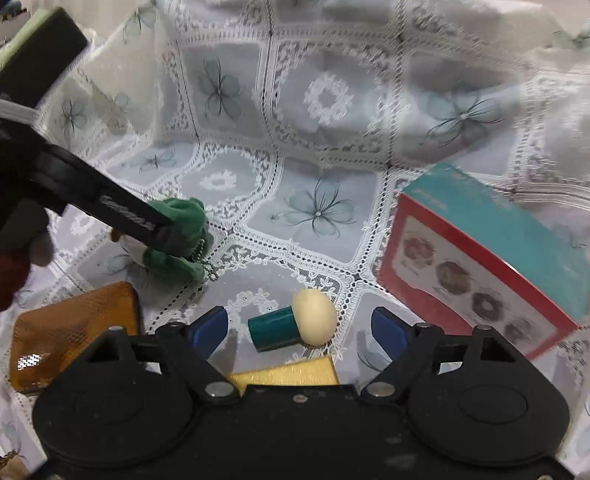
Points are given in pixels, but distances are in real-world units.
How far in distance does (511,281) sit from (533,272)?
0.051 feet

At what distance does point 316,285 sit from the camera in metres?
0.220

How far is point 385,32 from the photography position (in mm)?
168

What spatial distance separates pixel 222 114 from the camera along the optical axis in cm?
28.0

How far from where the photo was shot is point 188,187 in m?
0.296

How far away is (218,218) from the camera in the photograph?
26.8 cm

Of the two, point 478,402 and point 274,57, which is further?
point 274,57

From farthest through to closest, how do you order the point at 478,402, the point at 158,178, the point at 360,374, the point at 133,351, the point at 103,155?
1. the point at 103,155
2. the point at 158,178
3. the point at 360,374
4. the point at 133,351
5. the point at 478,402

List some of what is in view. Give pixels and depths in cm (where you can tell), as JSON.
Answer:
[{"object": "small toy mushroom", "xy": [295, 325], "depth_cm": 17.1}, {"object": "yellow block", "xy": [288, 373], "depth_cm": 13.6}, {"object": "green plush", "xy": [184, 222]}]

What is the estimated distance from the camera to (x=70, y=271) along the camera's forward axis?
0.669 ft

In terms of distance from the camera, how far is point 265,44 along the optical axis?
8.34 inches

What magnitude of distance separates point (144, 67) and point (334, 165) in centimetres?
28.7

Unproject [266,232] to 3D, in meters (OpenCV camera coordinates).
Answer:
(-0.033, -0.010, 0.256)

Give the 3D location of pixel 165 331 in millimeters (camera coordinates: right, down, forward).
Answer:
(-47, 30, 83)

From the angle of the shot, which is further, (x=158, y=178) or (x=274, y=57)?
(x=158, y=178)

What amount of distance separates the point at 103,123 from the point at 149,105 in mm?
137

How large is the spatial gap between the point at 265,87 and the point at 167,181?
16.3 centimetres

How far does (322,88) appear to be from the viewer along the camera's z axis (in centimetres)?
22.2
